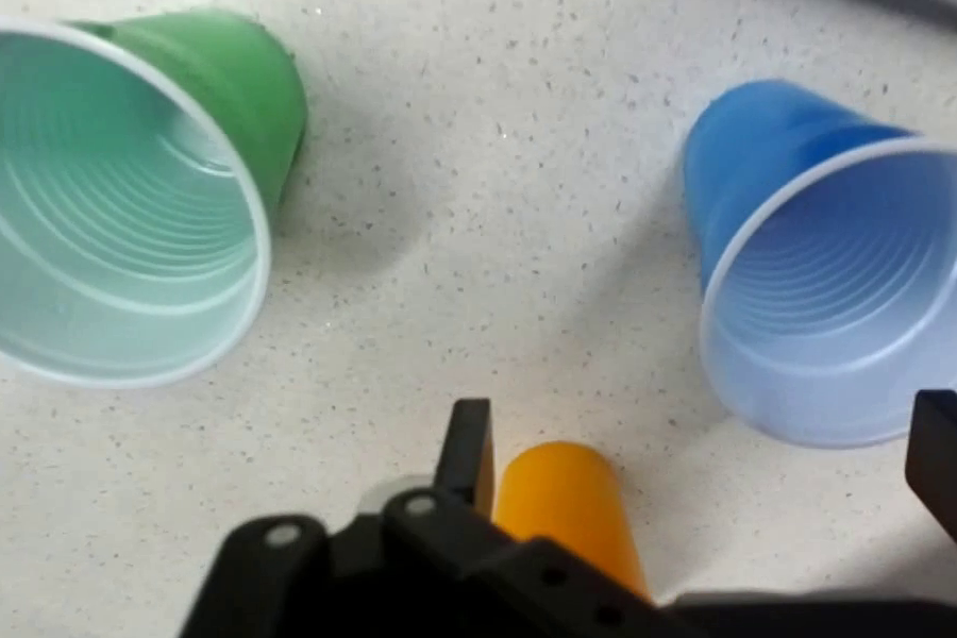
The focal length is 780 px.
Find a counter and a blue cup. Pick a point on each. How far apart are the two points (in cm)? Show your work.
Counter: pixel (464, 315), depth ≈ 33.3 cm
Blue cup: pixel (868, 273), depth ≈ 26.4 cm
Offset in the image plane ≈ 14.6 cm
Depth offset = 33.3 - 26.4 = 6.9 cm
Straight-line distance = √(offset in the image plane² + depth offset²) = √(14.6² + 6.9²) = 16.1 cm
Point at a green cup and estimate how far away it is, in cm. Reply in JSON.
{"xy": [82, 198], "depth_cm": 23.7}
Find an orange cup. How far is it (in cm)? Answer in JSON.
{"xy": [570, 506], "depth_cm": 32.8}
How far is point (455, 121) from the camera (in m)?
0.289
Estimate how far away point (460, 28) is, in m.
0.272
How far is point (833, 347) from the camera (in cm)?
25.4
